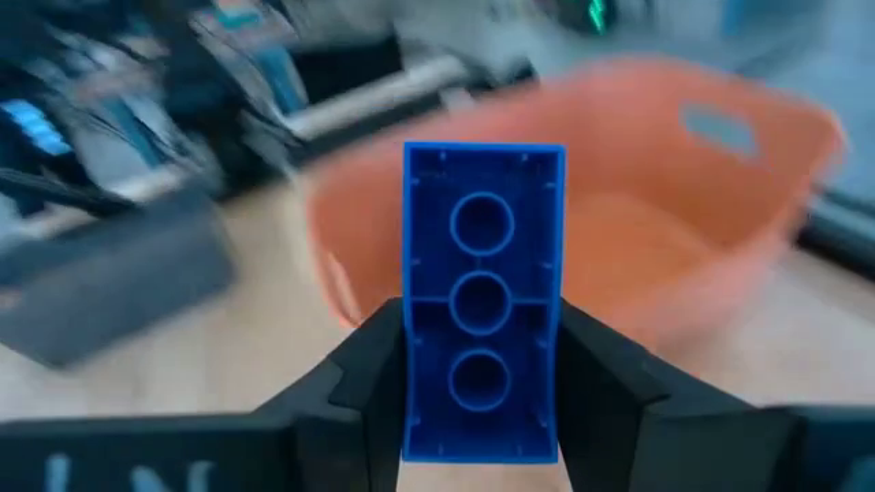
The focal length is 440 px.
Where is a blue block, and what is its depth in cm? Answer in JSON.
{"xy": [484, 189], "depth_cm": 9.2}
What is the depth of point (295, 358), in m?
0.343
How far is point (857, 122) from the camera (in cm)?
183.5
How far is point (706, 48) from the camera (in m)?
2.732
